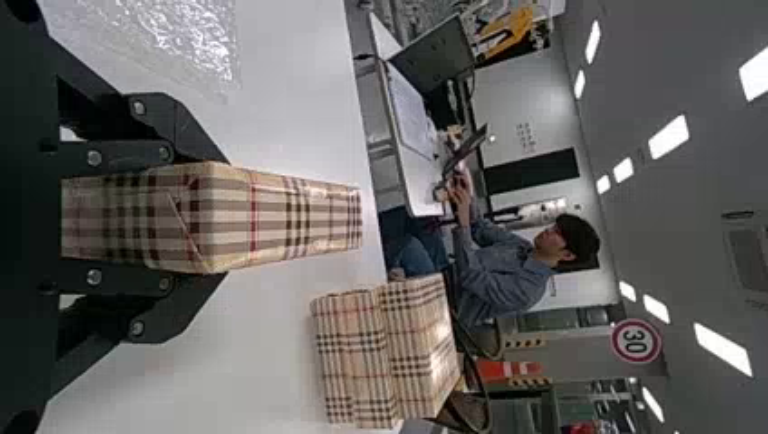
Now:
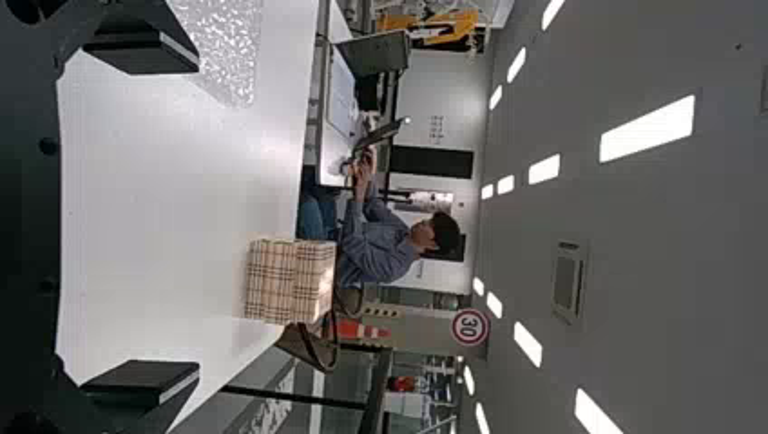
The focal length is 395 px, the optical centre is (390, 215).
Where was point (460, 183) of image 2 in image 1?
[569, 184]
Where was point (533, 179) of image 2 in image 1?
[657, 153]
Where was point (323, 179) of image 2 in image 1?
[416, 210]
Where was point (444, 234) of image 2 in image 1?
[575, 239]
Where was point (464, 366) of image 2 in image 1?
[641, 388]
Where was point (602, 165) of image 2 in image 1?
[750, 104]
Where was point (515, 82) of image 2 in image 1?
[596, 59]
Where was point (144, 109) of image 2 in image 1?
out of view
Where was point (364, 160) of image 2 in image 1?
[458, 182]
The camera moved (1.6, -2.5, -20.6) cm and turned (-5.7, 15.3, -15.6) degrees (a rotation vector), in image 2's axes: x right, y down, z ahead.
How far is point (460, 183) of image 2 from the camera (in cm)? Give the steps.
Match in image 1: (569, 184)
Lens distortion: small
With the camera's turn undone = (569, 184) rotated by (5.7, -15.3, 15.6) degrees = (462, 181)
Shift in x = 462 - 460 = 2 px, too small to triangulate
Depth by eye ~ 1072.6 cm
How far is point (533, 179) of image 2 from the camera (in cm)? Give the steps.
Match in image 1: (657, 153)
Lens distortion: small
With the camera's turn undone = (657, 153) rotated by (5.7, -15.3, 15.6) degrees = (538, 176)
Shift in x = 538 - 533 = 5 px, too small to triangulate
Depth by eye ~ 585.7 cm
